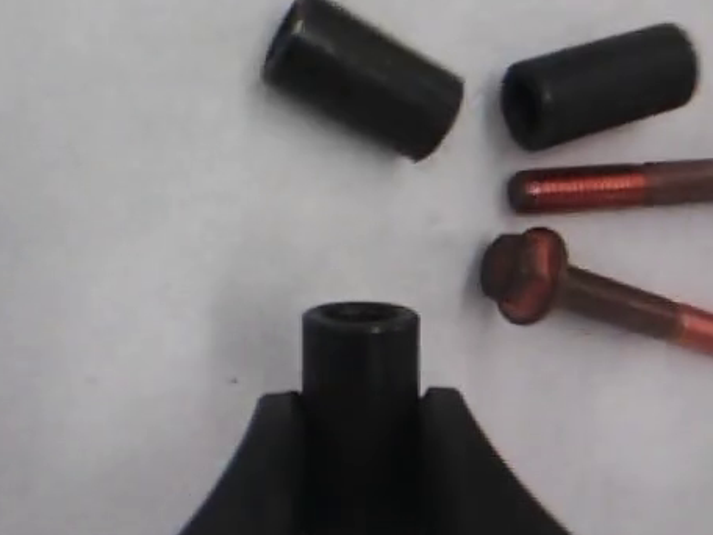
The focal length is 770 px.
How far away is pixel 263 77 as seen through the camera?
0.131 m

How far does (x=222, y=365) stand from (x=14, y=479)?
43mm

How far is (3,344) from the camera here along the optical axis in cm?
13.8

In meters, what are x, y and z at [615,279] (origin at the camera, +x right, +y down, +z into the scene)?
(0.056, 0.002, 0.168)

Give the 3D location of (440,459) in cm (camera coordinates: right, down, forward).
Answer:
(1.0, 2.3, 9.5)

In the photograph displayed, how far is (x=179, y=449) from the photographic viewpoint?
153mm

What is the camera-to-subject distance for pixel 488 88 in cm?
14.7

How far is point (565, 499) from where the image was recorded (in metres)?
0.181

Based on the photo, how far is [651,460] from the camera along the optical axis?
7.28 inches

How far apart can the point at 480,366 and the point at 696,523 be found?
2.94 inches

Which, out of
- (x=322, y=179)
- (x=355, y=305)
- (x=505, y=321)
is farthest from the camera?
(x=505, y=321)

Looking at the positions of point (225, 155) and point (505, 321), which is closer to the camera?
point (225, 155)

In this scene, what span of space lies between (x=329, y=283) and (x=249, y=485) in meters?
0.064

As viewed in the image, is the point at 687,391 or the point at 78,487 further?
the point at 687,391

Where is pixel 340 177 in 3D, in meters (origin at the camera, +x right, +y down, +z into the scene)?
(-0.003, -0.017, 0.145)

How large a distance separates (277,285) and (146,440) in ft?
0.128

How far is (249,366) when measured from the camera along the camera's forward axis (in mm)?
152

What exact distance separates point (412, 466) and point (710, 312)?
95 millimetres

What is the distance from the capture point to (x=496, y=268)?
0.500 ft

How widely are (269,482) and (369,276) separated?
0.220ft

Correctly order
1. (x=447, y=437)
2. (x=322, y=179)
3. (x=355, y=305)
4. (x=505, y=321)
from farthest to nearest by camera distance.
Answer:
(x=505, y=321) > (x=322, y=179) > (x=355, y=305) > (x=447, y=437)

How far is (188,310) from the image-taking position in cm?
14.5

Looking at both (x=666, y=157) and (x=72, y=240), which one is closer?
(x=72, y=240)
